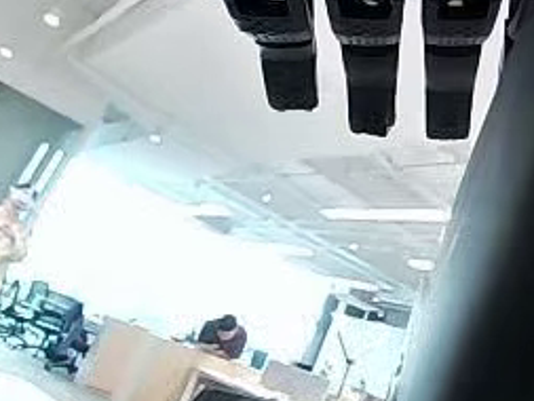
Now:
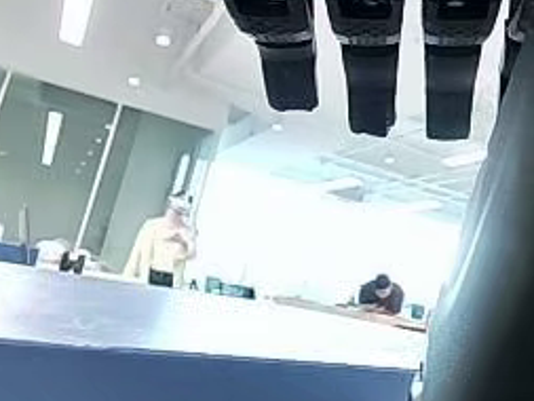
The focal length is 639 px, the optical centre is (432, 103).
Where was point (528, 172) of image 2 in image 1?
on the gripper
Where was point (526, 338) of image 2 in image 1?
on the gripper
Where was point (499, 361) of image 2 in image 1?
on the gripper
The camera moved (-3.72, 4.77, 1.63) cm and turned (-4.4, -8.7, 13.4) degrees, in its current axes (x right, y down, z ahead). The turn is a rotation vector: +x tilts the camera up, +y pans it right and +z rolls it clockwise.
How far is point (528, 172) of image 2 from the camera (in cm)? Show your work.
Same point in image 1: it moves with the camera, so can't triangulate
Depth ~ 6.1 cm
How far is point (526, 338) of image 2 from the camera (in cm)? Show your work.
Same point in image 1: it moves with the camera, so can't triangulate
Depth ~ 6.2 cm
